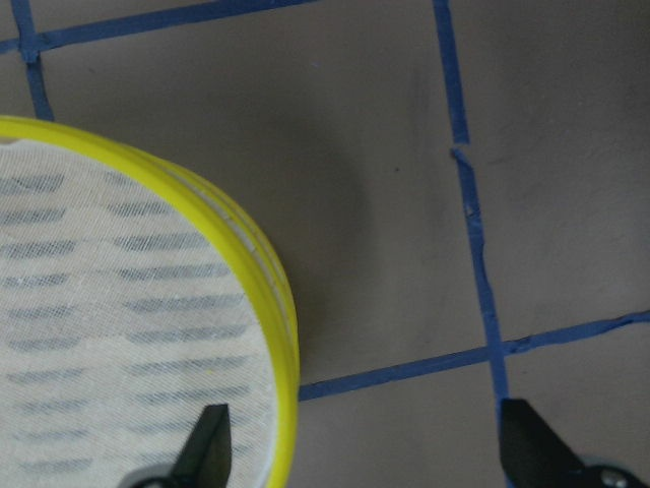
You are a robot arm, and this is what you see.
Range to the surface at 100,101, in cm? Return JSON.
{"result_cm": 27.7}
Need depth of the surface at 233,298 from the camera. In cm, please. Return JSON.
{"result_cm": 20.5}
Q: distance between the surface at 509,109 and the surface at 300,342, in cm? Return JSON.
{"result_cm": 19.5}
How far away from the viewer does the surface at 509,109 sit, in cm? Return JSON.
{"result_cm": 29.2}
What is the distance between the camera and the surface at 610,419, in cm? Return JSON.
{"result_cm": 31.8}
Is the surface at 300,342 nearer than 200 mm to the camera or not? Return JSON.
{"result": false}
